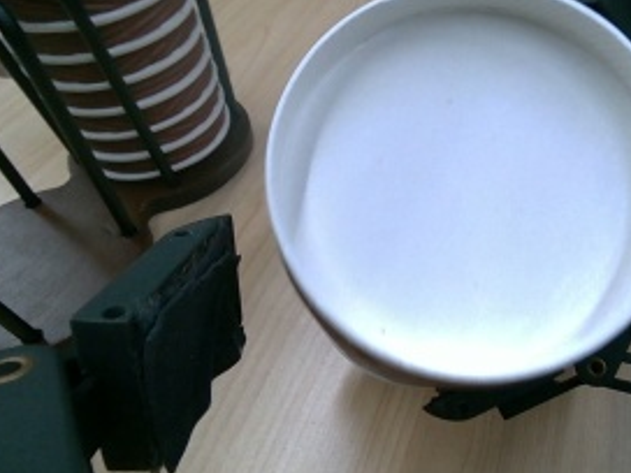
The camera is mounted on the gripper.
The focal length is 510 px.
Tell me which of the spot at pixel (365, 105) and the spot at pixel (574, 341) is more distant from the lens. Format: JSON
Answer:
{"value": "spot at pixel (365, 105)"}
Okay, how far behind the spot at pixel (337, 200) does the spot at pixel (142, 121) sit, in inches? Format: JSON
Answer:
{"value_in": 6.0}
Say which is more distant from the camera: the spot at pixel (56, 223) or the spot at pixel (564, 52). Format: JSON
Answer:
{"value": "spot at pixel (56, 223)"}
Looking at this photo, what's the depth of the spot at pixel (453, 73), in inches? Format: JSON
Answer:
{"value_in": 4.0}
Determine the distance from the spot at pixel (56, 223) to the spot at pixel (564, 52). Give it in inches. Format: JSON
Answer:
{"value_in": 10.3}
Now find how far the spot at pixel (337, 200) is from the spot at pixel (453, 73). Give it in inches. Format: JSON
Answer:
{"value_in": 1.4}
Now find how far the spot at pixel (574, 341) is from the spot at pixel (142, 121). Give it in inches. Format: JSON
Answer:
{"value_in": 8.9}
